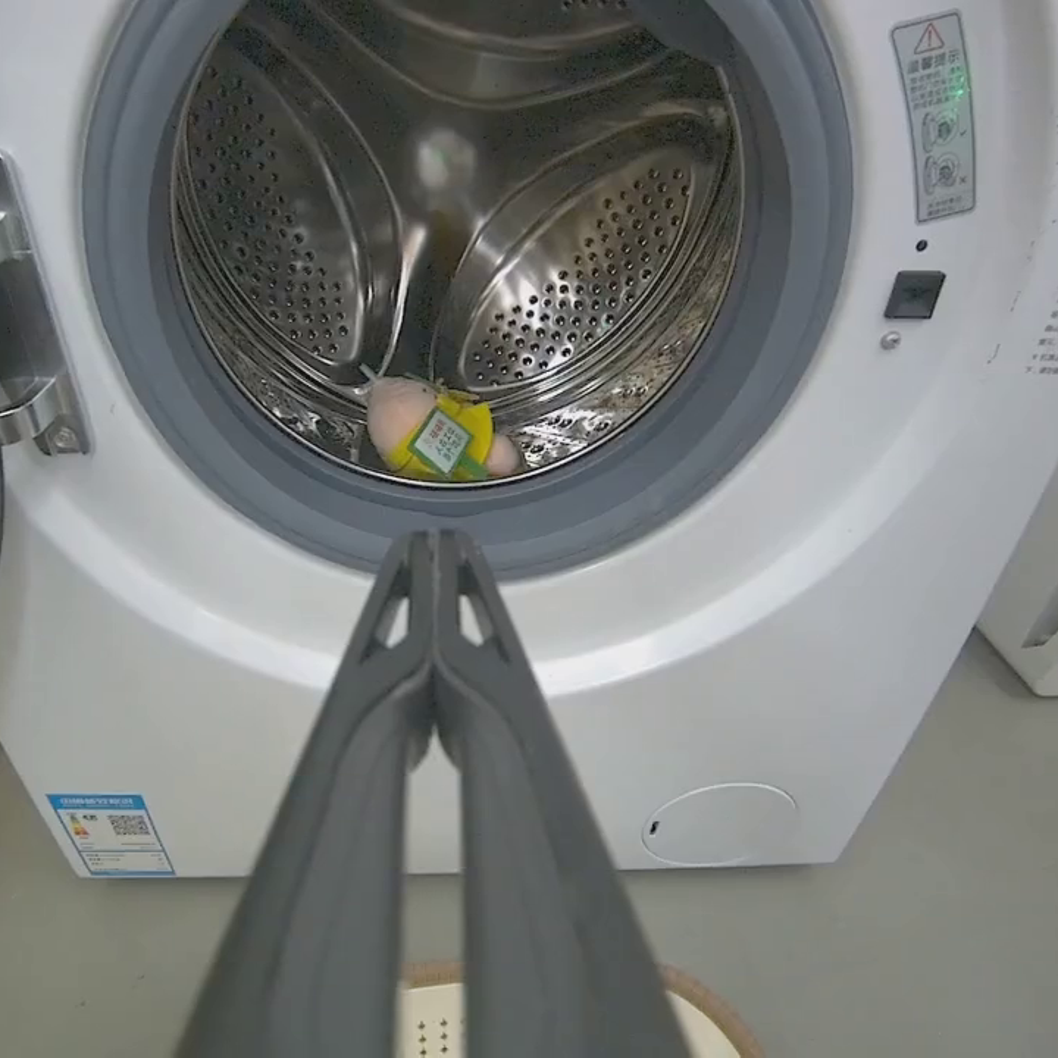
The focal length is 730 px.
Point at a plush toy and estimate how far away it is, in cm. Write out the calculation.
Location: (431, 423)
Opposite edges: (368, 427), (494, 432)
Span in pixels = √((494 - 368)² + (432 - 427)²) = 126 px
Real span ≈ 9.3 cm
Depth = focal length · real span / span in pixels = 730 · 9.3 / 126 = 53.9 cm
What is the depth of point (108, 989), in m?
0.528
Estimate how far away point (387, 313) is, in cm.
73.2
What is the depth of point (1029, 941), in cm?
54.2
